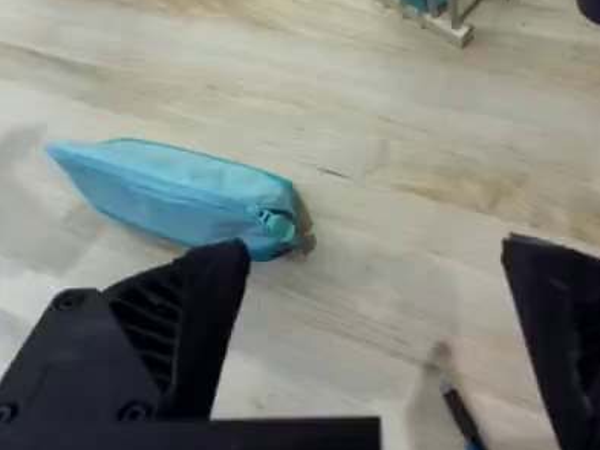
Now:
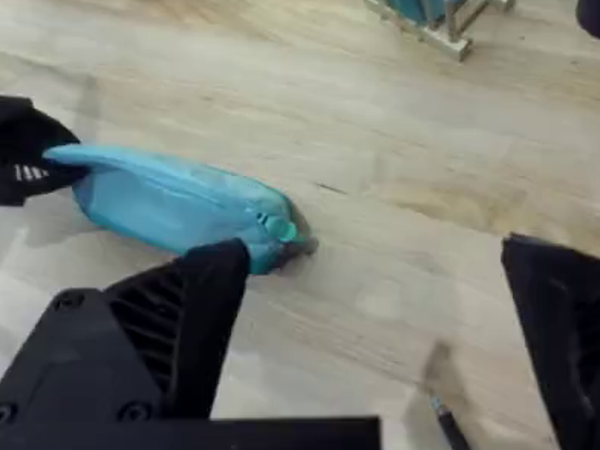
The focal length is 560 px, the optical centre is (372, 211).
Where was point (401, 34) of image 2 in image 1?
[404, 21]
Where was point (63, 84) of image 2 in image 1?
[70, 75]
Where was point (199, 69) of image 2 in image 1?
[203, 58]
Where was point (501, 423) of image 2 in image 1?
[505, 399]
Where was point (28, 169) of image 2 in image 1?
moved
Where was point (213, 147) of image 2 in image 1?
[218, 134]
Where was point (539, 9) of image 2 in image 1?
out of view
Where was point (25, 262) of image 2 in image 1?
[33, 249]
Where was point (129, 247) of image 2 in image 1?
[136, 233]
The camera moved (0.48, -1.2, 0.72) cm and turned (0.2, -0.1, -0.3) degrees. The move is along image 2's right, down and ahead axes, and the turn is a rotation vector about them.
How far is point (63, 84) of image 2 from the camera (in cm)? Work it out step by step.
Same point in image 1: (70, 75)
Lens distortion: small
With the camera's turn undone = (70, 75) rotated by (-0.2, 0.1, 0.3) degrees = (72, 76)
Parallax in x = 72 - 63 = 9 px, too small to triangulate
Depth by eye ≈ 63.5 cm
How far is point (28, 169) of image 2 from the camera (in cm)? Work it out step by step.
Same point in image 1: it moved, so can't triangulate
Depth by eye ≈ 47.4 cm
